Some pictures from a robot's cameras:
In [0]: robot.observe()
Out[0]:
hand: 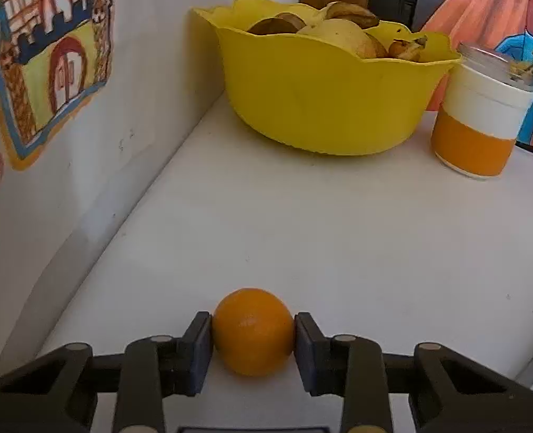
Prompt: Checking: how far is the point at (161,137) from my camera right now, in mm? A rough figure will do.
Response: 250

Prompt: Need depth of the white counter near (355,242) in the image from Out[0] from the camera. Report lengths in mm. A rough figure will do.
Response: 225

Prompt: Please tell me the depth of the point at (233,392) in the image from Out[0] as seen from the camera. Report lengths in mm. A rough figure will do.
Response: 143

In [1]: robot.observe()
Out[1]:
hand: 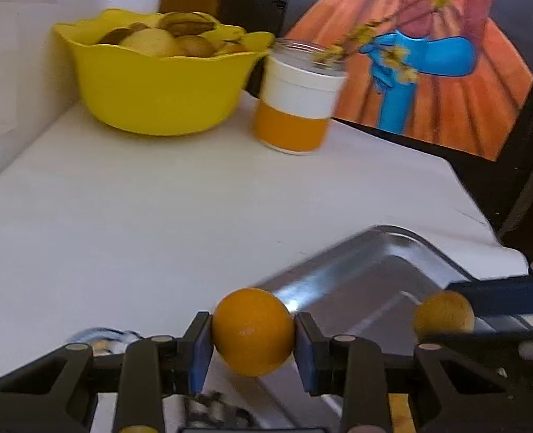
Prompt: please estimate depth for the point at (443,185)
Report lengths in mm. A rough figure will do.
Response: 435

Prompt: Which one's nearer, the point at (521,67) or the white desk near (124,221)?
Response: white desk near (124,221)

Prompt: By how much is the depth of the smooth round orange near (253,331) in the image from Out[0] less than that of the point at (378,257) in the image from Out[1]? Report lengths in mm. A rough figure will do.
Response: 155

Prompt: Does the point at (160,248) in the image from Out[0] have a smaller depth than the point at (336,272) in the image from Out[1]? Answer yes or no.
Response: Yes

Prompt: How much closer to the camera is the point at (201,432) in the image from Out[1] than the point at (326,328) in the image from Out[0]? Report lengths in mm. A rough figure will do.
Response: 115

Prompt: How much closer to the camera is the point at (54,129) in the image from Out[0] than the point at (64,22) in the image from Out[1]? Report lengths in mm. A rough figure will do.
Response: 193

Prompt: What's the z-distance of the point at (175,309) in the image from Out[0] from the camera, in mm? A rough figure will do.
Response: 171

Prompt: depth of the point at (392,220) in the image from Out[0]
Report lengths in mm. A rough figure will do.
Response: 246

